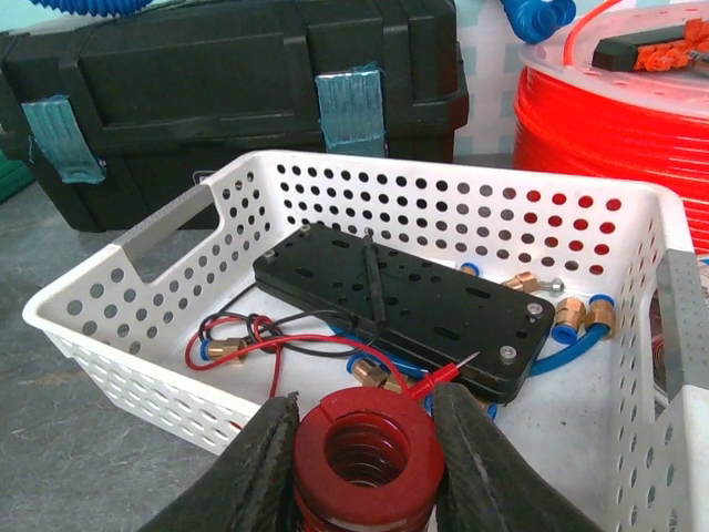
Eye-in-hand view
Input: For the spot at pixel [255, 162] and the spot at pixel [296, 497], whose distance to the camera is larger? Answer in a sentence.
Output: From the camera's viewpoint, the farther of the spot at pixel [255, 162] and the spot at pixel [296, 497] is the spot at pixel [255, 162].
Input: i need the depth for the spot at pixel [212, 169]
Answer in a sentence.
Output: The camera sees the spot at pixel [212, 169] at a depth of 36.7 centimeters.
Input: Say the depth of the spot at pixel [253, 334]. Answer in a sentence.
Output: Looking through the camera, the spot at pixel [253, 334] is about 27.5 centimeters away.
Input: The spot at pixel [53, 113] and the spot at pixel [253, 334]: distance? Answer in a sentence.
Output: The spot at pixel [253, 334] lies at a distance from the spot at pixel [53, 113] of about 25.4 centimeters.
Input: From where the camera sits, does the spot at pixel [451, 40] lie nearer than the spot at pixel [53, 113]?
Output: yes
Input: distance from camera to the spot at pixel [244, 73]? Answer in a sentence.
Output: The spot at pixel [244, 73] lies at roughly 31.5 centimeters from the camera.
